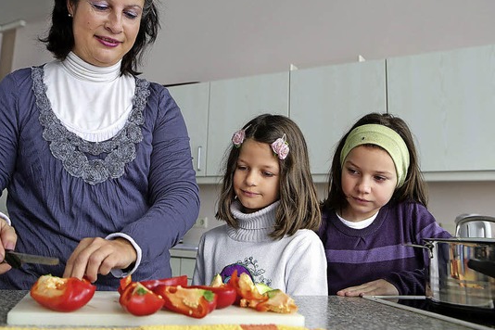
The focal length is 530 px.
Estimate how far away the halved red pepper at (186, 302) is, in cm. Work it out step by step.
Edge pixels: (156, 292), (216, 306)
Actual size ≈ 6.9 cm
Apparent size = √((216 − 156)² + (306 − 292)²) = 62 px
Distance = focal length × actual size ÷ apparent size = 530 × 6.9 ÷ 62 = 59.0 cm
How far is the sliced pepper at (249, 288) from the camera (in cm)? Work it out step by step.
Edge pixels: (231, 275), (259, 304)
Actual size ≈ 5.2 cm
Apparent size = √((259 − 231)² + (304 − 275)²) = 40 px
Distance = focal length × actual size ÷ apparent size = 530 × 5.2 ÷ 40 = 68.9 cm
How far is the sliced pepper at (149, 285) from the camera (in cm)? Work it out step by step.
Edge pixels: (119, 286), (188, 278)
Actual size ≈ 8.7 cm
Apparent size = √((188 − 119)² + (286 − 278)²) = 69 px
Distance = focal length × actual size ÷ apparent size = 530 × 8.7 ÷ 69 = 66.8 cm
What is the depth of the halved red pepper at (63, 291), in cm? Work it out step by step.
Edge pixels: (30, 291), (92, 297)
Actual size ≈ 7.1 cm
Apparent size = √((92 − 30)² + (297 − 291)²) = 62 px
Distance = focal length × actual size ÷ apparent size = 530 × 7.1 ÷ 62 = 60.7 cm
